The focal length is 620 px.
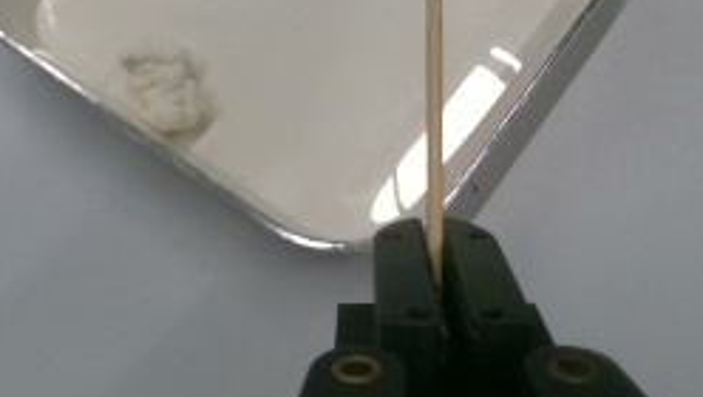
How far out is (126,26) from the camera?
18.8cm

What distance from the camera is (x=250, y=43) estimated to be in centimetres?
18.4

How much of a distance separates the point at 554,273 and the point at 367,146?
0.059 m

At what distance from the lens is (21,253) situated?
16.0cm

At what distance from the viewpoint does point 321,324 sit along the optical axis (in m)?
0.149

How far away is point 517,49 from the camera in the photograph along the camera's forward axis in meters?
0.180

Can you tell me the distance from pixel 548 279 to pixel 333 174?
6.2 cm

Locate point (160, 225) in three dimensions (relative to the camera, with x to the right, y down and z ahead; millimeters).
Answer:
(-50, 7, 162)

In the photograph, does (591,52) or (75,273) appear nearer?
(75,273)

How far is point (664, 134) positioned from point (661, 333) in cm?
5.6

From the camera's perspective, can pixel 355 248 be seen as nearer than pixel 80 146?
Yes

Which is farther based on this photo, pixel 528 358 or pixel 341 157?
pixel 341 157

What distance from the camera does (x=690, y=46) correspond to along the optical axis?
0.592 feet

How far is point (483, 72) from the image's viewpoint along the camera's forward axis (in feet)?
0.580

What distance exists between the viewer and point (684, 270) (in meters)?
0.152

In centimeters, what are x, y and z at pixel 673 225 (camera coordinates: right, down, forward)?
(8.4, 0.7, 15.7)

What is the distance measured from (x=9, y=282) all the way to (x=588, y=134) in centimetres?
15.8
